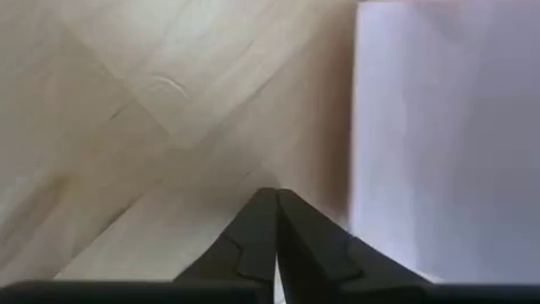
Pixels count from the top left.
the camera and the spot at pixel column 174, row 5 more than 0.04 m apart? Yes or no?
Answer: Yes
If I'm looking through this camera, how far away is the spot at pixel column 425, row 297?
Answer: That's 0.037 m.
Give the depth of the spot at pixel column 450, row 32 relative to the camera.
Answer: The camera is 0.118 m from the spot at pixel column 450, row 32.
Which is the more faraway one, the spot at pixel column 419, row 158 or the spot at pixel column 168, row 28?
Answer: Probably the spot at pixel column 419, row 158.
